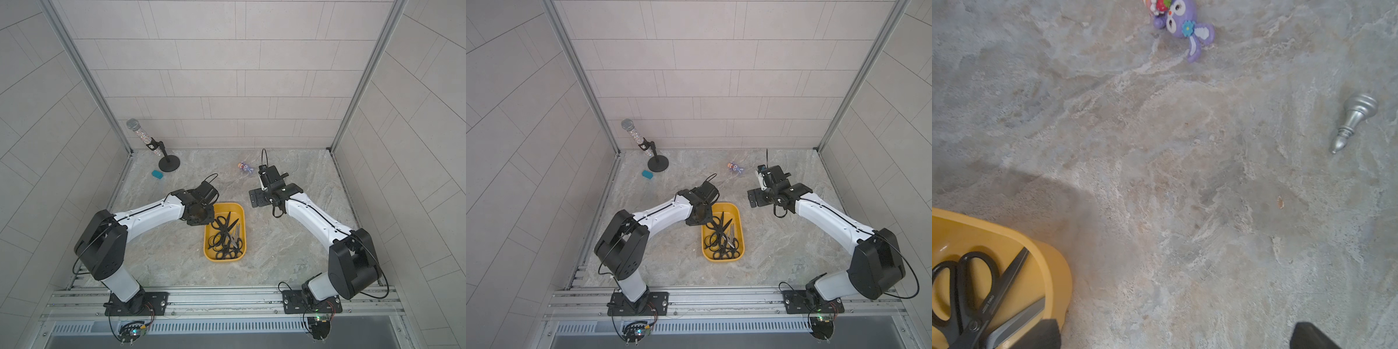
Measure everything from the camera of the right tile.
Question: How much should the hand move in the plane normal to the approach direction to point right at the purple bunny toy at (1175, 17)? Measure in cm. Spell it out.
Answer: Left: zero centimetres, up: twelve centimetres.

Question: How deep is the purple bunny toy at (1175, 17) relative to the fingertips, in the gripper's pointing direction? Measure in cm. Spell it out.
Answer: Twenty-five centimetres.

